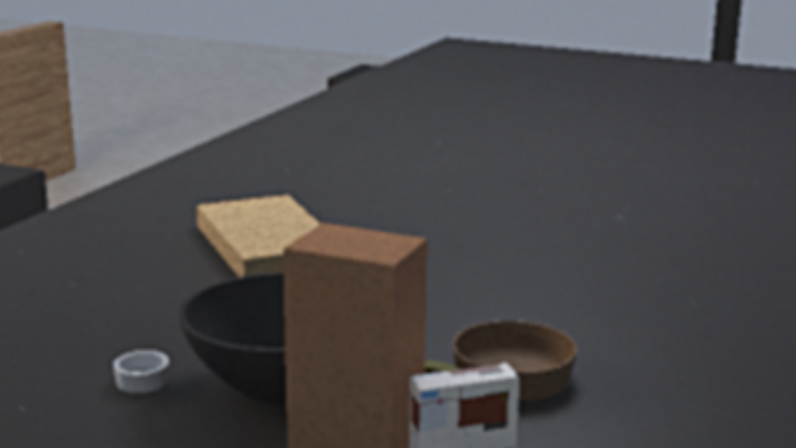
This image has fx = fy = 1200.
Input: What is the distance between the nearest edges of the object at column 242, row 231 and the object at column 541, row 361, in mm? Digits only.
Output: 189
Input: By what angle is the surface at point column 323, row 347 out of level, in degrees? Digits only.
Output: 90
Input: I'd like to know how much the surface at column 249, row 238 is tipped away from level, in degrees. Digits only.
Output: 0
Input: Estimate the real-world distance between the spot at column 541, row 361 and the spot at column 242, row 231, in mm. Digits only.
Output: 314
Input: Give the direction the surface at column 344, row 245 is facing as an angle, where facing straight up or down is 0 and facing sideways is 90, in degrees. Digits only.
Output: 1
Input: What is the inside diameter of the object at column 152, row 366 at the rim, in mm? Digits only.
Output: 30
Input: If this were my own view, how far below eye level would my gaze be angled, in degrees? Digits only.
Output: 19
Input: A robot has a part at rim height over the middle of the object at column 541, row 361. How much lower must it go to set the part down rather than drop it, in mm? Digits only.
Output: 18
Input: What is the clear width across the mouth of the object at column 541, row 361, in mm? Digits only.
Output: 80
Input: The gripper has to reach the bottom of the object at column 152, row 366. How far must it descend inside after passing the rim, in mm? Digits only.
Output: 10
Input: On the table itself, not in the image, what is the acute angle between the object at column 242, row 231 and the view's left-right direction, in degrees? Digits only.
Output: 67
